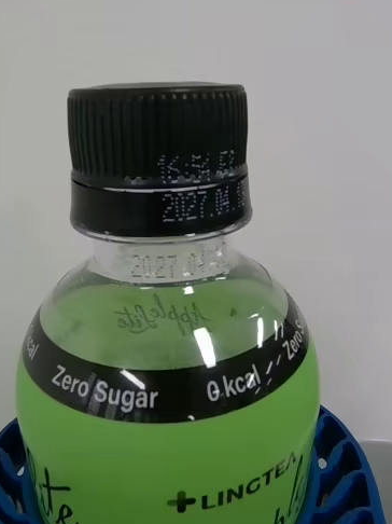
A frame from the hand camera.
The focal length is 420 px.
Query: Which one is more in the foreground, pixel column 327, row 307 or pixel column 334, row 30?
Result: pixel column 334, row 30
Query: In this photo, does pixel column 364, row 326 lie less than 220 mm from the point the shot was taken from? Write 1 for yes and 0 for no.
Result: 0
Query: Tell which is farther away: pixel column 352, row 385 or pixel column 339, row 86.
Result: pixel column 352, row 385
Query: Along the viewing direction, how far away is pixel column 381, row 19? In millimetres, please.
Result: 295
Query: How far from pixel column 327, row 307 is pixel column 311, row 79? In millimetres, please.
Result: 165
